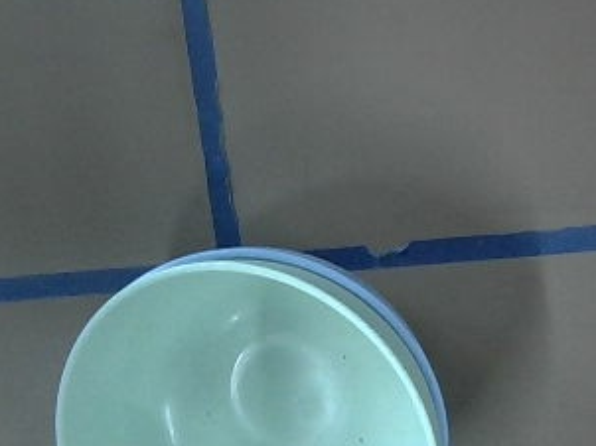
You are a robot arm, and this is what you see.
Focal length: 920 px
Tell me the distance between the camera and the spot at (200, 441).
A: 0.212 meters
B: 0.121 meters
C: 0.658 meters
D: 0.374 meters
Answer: D
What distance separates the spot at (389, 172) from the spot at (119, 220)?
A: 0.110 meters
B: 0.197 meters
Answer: A
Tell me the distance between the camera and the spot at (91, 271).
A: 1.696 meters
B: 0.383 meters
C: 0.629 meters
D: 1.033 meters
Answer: B
